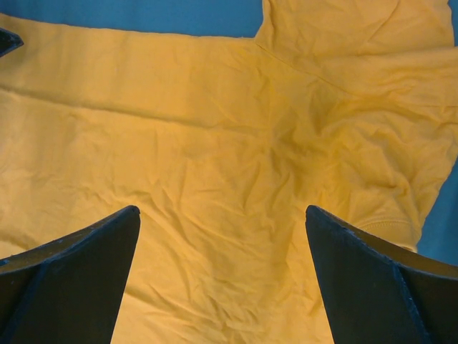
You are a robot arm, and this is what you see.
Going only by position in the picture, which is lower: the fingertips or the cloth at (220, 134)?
The fingertips.
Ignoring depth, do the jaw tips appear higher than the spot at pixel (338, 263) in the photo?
Yep.
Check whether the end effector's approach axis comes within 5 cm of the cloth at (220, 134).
Nope.
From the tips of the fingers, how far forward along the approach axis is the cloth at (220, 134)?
14.7 cm.
